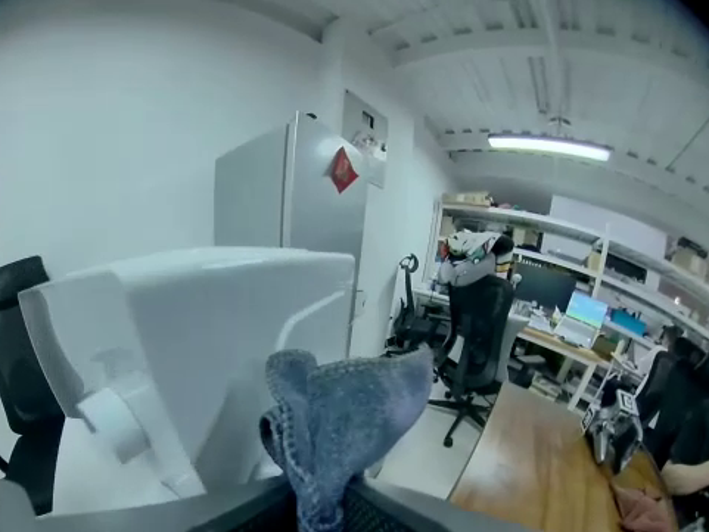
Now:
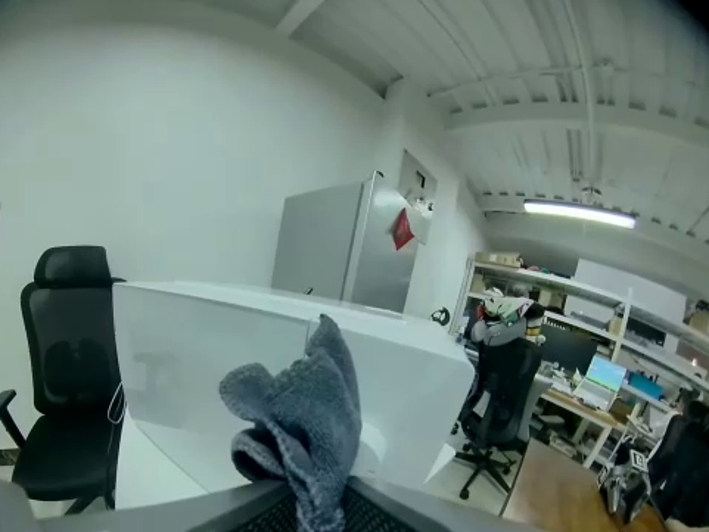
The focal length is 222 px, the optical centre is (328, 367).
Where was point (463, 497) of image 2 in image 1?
[447, 445]
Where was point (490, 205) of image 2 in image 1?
[453, 144]
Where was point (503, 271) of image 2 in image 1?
[473, 211]
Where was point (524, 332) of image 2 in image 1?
[493, 269]
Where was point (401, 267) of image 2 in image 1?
[349, 211]
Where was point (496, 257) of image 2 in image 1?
[463, 197]
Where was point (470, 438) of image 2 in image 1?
[448, 385]
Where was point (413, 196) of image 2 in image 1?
[361, 138]
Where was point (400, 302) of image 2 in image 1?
[354, 249]
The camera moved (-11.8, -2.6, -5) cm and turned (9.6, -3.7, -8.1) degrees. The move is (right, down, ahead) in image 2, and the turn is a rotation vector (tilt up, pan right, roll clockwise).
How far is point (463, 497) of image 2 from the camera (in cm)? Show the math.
In image 1: (447, 445)
Lens distortion: too large to triangulate
Estimated depth ≈ 122.0 cm
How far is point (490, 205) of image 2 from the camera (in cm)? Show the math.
In image 1: (453, 144)
Lens distortion: too large to triangulate
Estimated depth ≈ 226.3 cm
